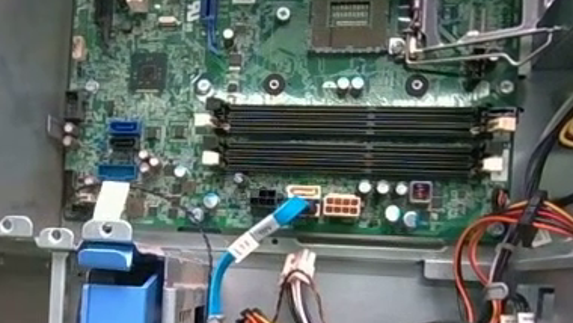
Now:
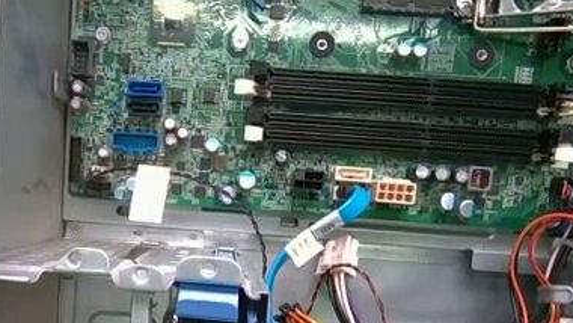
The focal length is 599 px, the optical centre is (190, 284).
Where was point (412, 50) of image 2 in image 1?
[350, 83]
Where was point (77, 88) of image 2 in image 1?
[68, 128]
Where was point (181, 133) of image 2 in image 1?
[153, 162]
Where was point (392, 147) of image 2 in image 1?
[338, 167]
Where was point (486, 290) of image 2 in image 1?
[442, 299]
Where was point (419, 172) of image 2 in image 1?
[362, 187]
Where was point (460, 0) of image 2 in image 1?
[393, 40]
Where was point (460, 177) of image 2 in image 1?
[400, 190]
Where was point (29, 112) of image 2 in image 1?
[20, 144]
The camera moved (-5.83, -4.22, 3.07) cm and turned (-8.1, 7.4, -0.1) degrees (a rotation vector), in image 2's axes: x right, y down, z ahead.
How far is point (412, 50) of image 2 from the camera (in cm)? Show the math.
Same point in image 1: (350, 83)
Lens distortion: small
Without the rotation = (350, 83) rotated by (8.1, -7.4, 0.1) degrees = (277, -10)
Disparity in x = 277 - 412 = -135 px
Pixels from centre = 277 - 190 = 87 px
Depth = (focal length * move right - pixels from centre * move ahead) / disparity = (599 * (-5.83) - 87 * 3.07) / (-135) = (-3492.17 - 267.09) / (-135) = -3759.26 / (-135) = 27.8 cm
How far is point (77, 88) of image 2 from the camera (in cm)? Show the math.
Same point in image 1: (68, 128)
Lens distortion: small
Without the rotation = (68, 128) rotated by (8.1, -7.4, 0.1) degrees = (-23, 25)
Disparity in x = -23 - 77 = -100 px
Pixels from centre = -23 - 190 = -213 px
Depth = (focal length * move right - pixels from centre * move ahead) / disparity = (599 * (-5.83) - (-213) * 3.07) / (-100) = (-3492.17 - (-653.91)) / (-100) = -2838.26 / (-100) = 28.4 cm
